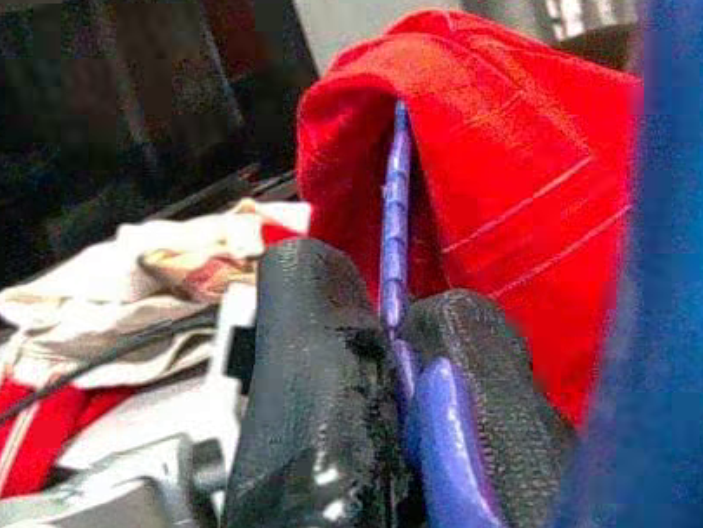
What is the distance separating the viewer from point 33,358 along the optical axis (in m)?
0.710

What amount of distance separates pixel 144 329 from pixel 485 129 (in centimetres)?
61.2

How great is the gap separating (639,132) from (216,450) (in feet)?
1.016

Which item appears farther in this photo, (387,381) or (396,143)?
(396,143)

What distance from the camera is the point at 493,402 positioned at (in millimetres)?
67

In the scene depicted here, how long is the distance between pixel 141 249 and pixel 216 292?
106mm

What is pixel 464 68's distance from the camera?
0.163 meters

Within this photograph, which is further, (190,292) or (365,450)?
(190,292)

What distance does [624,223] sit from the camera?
0.160 m

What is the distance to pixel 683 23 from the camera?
5.0 cm

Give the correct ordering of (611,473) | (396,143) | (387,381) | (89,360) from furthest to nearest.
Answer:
1. (89,360)
2. (396,143)
3. (387,381)
4. (611,473)

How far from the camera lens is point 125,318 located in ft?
2.275

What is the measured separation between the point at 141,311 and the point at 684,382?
2.254ft

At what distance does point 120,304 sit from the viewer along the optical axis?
0.704 meters

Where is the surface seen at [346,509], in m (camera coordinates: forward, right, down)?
(0.057, 0.000, 0.020)

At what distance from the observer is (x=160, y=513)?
1.033 ft

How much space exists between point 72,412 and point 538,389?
69.6 cm

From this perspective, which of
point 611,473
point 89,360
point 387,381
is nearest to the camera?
point 611,473

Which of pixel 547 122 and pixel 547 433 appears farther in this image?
pixel 547 122

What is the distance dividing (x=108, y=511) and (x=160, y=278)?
16.89 inches

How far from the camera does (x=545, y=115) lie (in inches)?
6.43

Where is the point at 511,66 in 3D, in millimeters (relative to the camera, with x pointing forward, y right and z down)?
(167, 38, -47)

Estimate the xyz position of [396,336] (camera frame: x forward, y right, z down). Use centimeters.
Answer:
(9.1, 0.6, 0.9)
